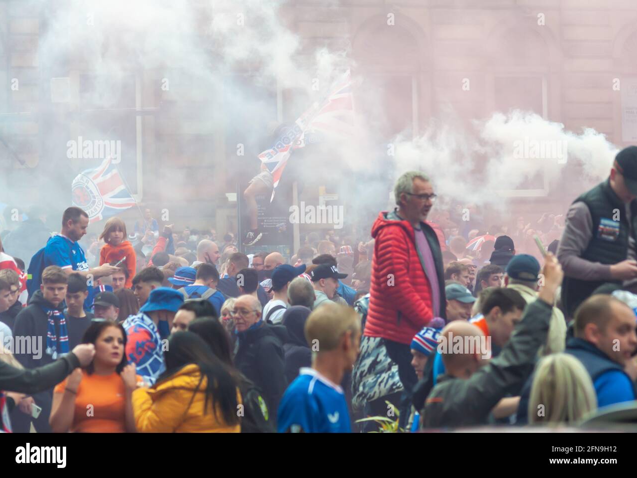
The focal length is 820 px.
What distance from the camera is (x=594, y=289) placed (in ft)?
11.1

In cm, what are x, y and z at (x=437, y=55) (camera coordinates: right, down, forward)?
(237, -365, 1633)

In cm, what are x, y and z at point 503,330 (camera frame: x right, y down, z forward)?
(73, 36, 324)

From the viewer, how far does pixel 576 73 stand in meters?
16.2

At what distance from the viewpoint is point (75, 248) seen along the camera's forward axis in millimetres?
5905

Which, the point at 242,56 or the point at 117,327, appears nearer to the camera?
the point at 117,327

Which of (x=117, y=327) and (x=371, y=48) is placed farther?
(x=371, y=48)

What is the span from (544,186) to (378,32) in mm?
4494

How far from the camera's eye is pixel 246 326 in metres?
4.25

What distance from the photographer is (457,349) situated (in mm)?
2869

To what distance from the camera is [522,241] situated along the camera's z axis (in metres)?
14.0

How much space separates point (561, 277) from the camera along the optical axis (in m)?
2.82

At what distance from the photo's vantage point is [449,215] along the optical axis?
13.3m

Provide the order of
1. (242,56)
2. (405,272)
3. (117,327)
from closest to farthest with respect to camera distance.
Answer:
1. (117,327)
2. (405,272)
3. (242,56)

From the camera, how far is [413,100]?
53.4 feet

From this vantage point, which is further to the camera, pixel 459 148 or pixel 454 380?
pixel 459 148

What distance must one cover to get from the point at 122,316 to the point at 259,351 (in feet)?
5.48

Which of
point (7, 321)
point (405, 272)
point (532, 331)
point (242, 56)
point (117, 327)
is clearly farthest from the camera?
point (242, 56)

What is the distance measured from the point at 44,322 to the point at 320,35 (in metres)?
12.1

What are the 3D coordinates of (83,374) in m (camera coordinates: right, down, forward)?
(-0.94, 0.54, 3.26)

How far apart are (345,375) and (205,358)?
80.8 inches

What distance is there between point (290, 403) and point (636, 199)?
1.87 metres

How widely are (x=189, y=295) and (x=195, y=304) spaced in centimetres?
206
